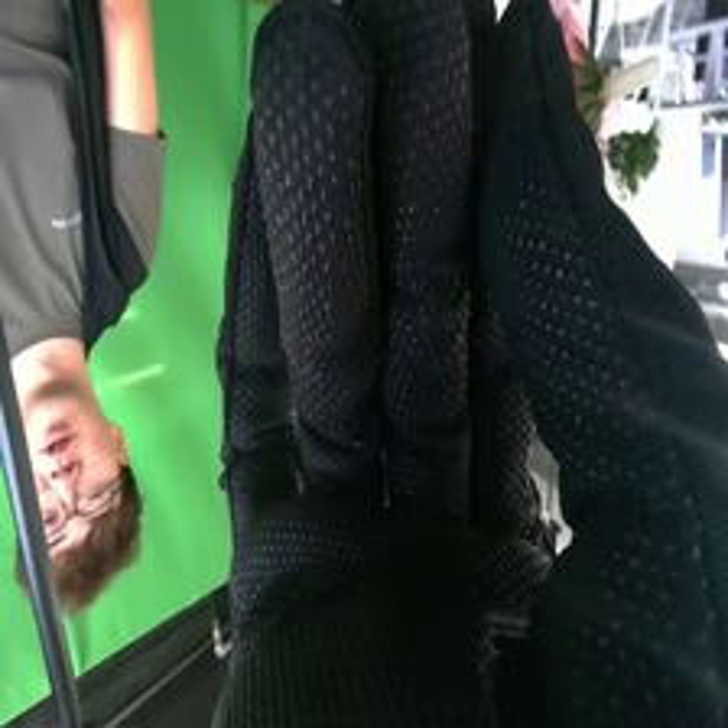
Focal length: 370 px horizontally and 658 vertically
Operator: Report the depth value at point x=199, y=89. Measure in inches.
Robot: Approximately 43.3 in.
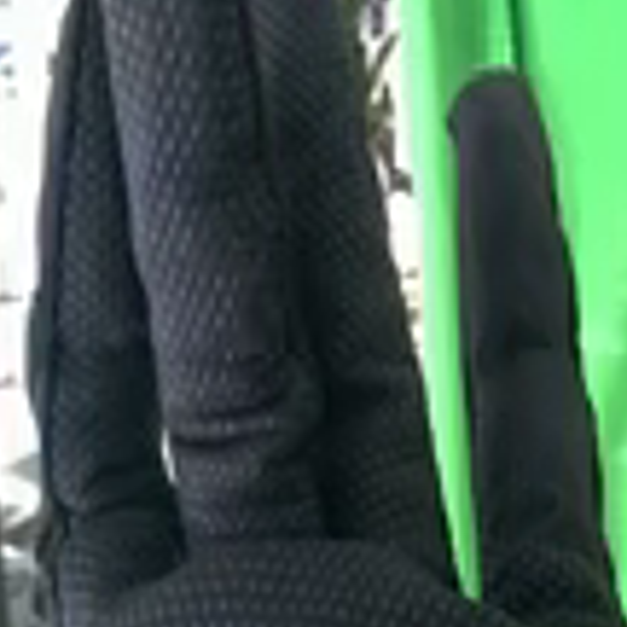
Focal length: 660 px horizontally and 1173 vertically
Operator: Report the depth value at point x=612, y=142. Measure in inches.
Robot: Approximately 50.6 in.
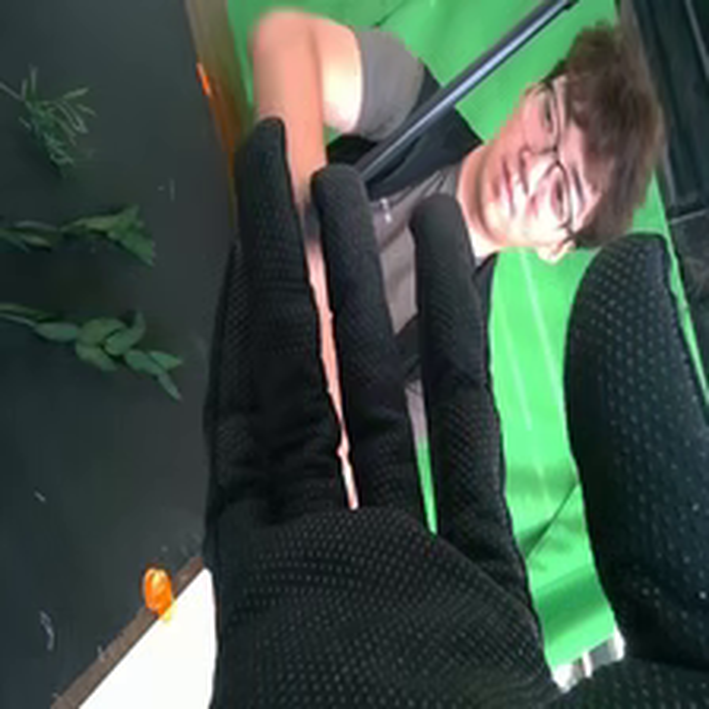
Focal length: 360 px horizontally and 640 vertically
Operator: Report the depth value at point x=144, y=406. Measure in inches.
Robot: Approximately 9.0 in.
